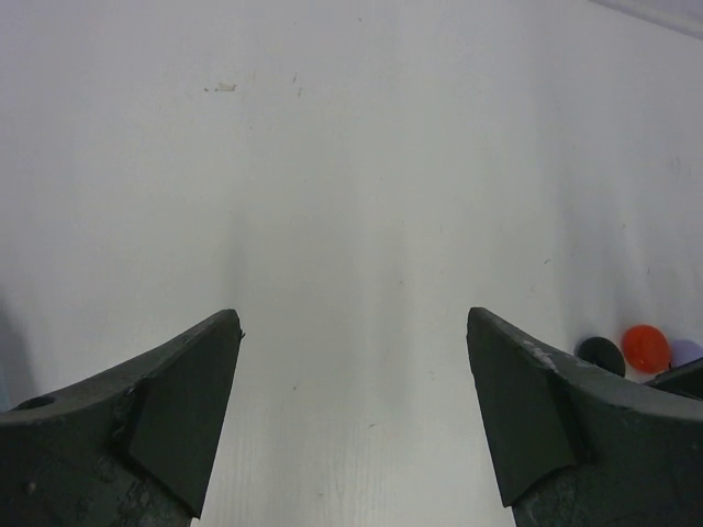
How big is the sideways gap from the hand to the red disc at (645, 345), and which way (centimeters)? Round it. 29 centimeters right
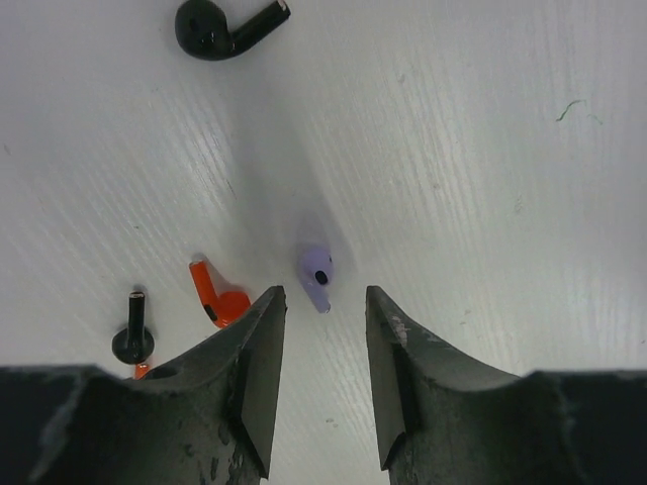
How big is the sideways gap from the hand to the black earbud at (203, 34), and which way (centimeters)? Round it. 3 centimeters left
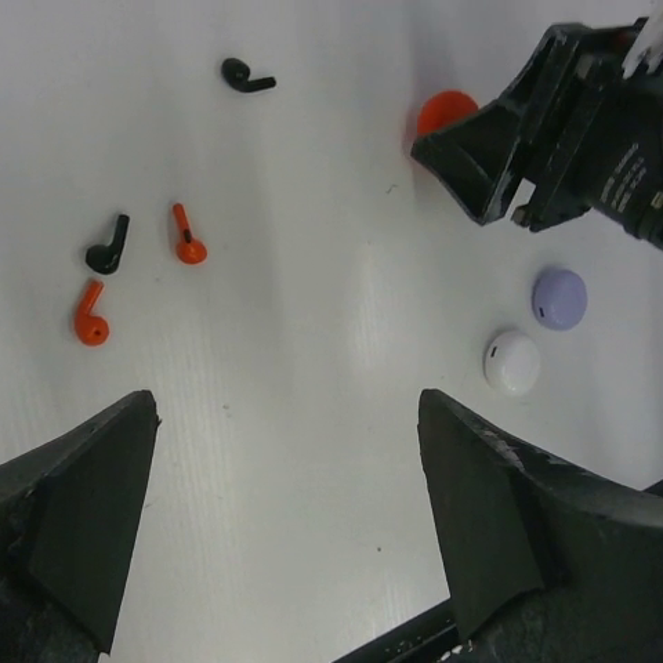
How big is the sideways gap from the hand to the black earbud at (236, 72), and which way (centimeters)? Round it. 3 centimeters left
